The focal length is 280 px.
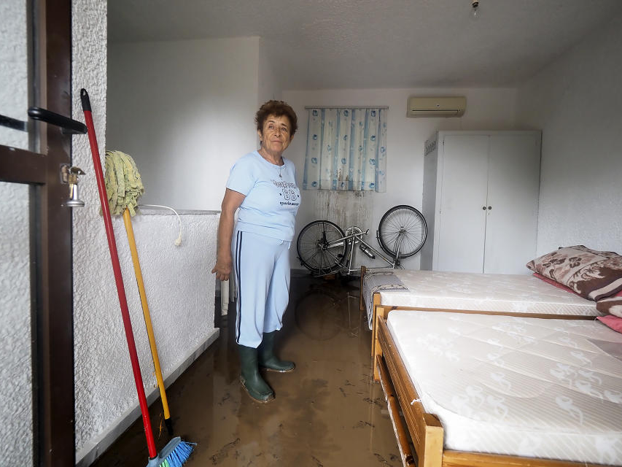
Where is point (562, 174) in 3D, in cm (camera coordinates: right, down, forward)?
(253, -60, 279)

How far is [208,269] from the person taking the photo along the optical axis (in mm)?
1850

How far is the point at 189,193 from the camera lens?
294 centimetres

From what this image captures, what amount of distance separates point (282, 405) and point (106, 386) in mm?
734

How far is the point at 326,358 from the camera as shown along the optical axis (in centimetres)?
178

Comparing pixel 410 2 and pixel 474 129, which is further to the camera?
pixel 474 129

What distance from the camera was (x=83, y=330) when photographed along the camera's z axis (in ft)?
3.03

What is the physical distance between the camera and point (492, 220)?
329 cm

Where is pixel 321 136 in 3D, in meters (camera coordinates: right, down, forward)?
(0.16, -1.40, 4.00)

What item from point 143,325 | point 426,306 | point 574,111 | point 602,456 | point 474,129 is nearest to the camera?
point 602,456

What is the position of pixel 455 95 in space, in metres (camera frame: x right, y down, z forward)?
(1.95, -1.87, 3.74)

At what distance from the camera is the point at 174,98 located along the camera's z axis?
2.90m

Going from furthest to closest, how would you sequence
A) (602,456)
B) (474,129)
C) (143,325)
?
(474,129)
(143,325)
(602,456)

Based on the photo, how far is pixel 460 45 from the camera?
109 inches

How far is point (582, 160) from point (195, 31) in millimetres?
3804

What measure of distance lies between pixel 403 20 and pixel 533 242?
276 centimetres

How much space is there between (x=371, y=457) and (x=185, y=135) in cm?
305

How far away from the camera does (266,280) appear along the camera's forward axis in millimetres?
1373

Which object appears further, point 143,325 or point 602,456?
point 143,325

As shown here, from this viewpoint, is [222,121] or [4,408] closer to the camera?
[4,408]

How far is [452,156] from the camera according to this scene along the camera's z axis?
10.9 ft

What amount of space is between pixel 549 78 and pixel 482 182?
1.26m

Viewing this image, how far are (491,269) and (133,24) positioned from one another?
4.57 m
